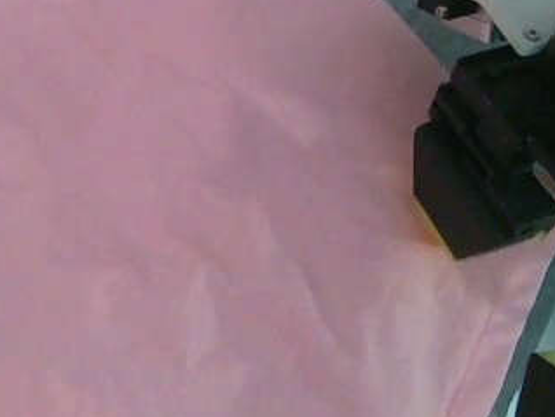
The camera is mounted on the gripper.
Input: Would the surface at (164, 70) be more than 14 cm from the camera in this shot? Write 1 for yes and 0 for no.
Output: 1
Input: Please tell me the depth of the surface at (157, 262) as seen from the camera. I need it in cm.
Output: 31 cm
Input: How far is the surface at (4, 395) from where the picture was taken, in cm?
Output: 28 cm
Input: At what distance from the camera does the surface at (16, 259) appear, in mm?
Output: 298 mm
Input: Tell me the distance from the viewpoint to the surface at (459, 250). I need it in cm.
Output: 30 cm
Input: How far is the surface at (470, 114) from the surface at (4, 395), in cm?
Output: 22 cm
